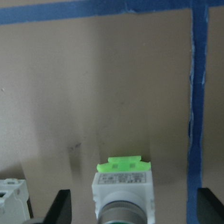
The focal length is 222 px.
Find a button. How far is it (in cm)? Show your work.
Position in the image: (124, 196)
Endpoints: (92, 195), (153, 192)
Size in pixels = sqrt((153 - 92)**2 + (195 - 192)**2) = 61 px
Real size ~ 3.6 cm
Depth = focal length * real size / size in pixels = 222 * 3.6 / 61 = 13.1 cm
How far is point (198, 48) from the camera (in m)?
0.14
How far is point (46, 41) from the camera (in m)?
0.14
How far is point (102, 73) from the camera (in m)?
0.15
